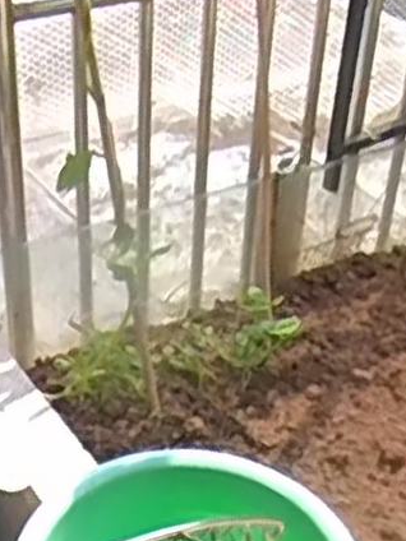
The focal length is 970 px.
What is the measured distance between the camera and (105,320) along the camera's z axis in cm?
213.5

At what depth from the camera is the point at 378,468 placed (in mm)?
1529

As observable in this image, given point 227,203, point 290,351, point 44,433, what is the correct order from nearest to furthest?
point 44,433 < point 290,351 < point 227,203

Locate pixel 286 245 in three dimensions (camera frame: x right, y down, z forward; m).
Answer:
(0.158, -0.047, 1.880)

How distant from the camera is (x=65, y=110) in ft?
5.127

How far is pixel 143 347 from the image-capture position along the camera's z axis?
1.625 meters

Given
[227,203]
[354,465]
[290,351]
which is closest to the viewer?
[354,465]

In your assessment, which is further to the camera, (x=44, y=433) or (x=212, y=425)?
(x=212, y=425)

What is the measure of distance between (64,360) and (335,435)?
465 mm

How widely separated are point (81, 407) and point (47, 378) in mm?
91

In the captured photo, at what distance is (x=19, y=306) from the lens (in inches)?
62.62

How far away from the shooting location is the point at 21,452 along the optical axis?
1286mm

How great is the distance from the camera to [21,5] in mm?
1428

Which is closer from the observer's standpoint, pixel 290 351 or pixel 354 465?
pixel 354 465

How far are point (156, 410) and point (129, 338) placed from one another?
133 mm

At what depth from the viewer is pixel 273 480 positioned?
1107 millimetres

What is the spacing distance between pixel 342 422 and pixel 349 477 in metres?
0.112

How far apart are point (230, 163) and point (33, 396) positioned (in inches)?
60.13

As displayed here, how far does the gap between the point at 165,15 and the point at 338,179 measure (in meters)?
1.127

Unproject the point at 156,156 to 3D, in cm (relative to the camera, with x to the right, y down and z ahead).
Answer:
(-13.6, -32.8, 280.5)

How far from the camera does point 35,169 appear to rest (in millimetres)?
2691

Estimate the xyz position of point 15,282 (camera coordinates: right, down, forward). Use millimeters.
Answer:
(-313, 20, 1600)
